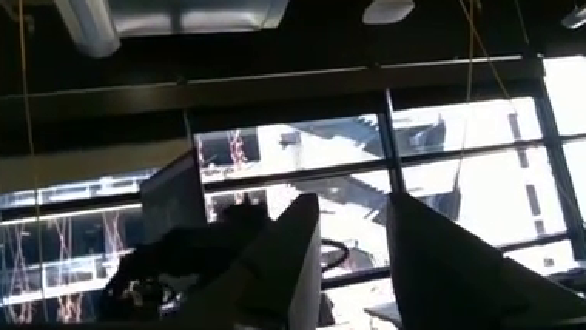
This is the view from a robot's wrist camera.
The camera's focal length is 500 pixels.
Input: Say which is more distant from the camera: the point at [181, 202] or the point at [400, 181].
Output: The point at [400, 181].
Input: If I'm looking through this camera, how far away is the point at [133, 270]?
Output: 0.67 metres.
Input: What's the as-the-crow-flies distance from the point at [329, 53] to the point at [181, 202]?
Output: 2.75 metres.
